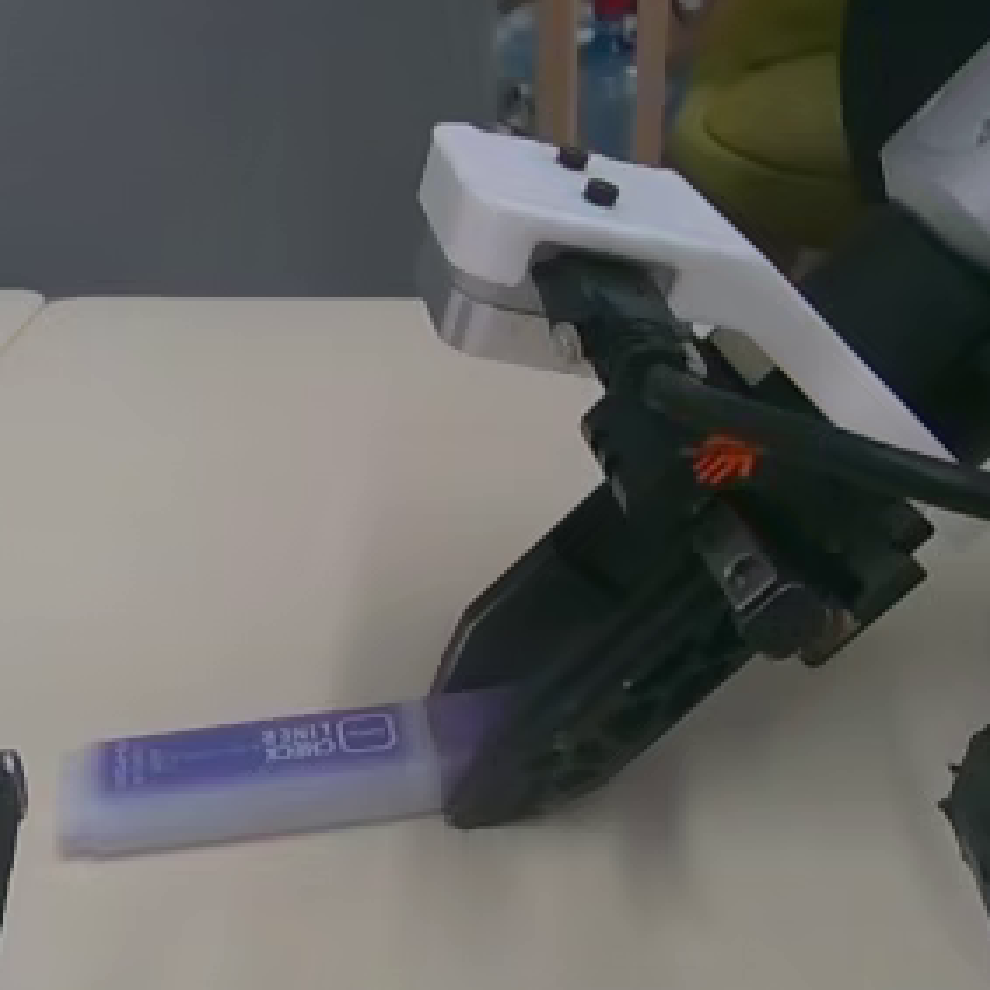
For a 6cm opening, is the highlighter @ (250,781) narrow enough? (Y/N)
Y
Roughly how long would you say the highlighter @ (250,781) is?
8.8cm
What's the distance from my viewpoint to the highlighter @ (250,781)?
28.7cm
